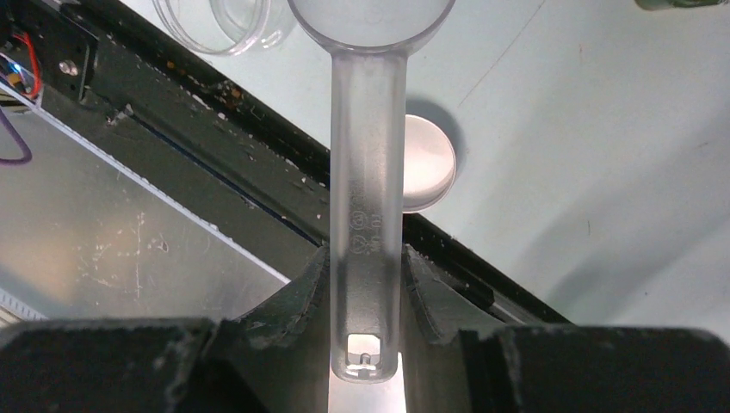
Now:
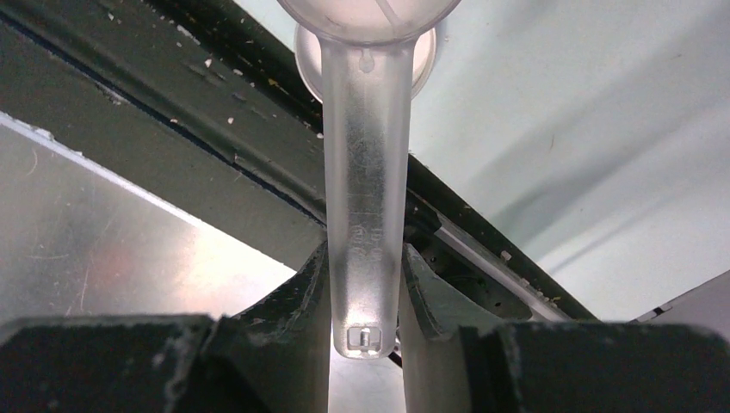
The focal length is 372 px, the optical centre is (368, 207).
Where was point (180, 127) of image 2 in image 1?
[287, 222]
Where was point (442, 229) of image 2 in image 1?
[496, 305]
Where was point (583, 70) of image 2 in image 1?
[601, 164]
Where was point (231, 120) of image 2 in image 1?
[319, 216]
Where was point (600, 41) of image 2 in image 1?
[611, 139]
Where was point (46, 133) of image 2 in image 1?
[215, 227]
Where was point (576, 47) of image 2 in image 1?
[588, 146]
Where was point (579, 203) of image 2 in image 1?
[641, 286]
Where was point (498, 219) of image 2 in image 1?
[552, 300]
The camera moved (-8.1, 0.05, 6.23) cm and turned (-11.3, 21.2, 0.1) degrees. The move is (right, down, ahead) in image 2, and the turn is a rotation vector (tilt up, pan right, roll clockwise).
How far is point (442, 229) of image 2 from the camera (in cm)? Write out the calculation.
Match in image 1: (496, 305)
Lens distortion: small
With the camera's turn undone = (496, 305) rotated by (11.3, -21.2, -0.1) degrees = (352, 226)
Disparity in x = 352 − 442 = -90 px
Pixels from centre = 352 − 368 = -16 px
Depth = (focal length × move right − pixels from centre × move ahead) / disparity = (372 × (-8.1) − (-16) × 6.23) / (-90) = (-3013.2 − (-99.68)) / (-90) = -2913.52 / (-90) = 32.4 cm
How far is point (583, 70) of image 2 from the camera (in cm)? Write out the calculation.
Match in image 1: (601, 164)
Lens distortion: small
With the camera's turn undone = (601, 164) rotated by (11.3, -21.2, -0.1) degrees = (444, 98)
Disparity in x = 444 − 583 = -139 px
Pixels from centre = 444 − 368 = 76 px
Depth = (focal length × move right − pixels from centre × move ahead) / disparity = (372 × (-8.1) − 76 × 6.23) / (-139) = (-3013.2 − 473.48) / (-139) = -3486.68 / (-139) = 25.1 cm
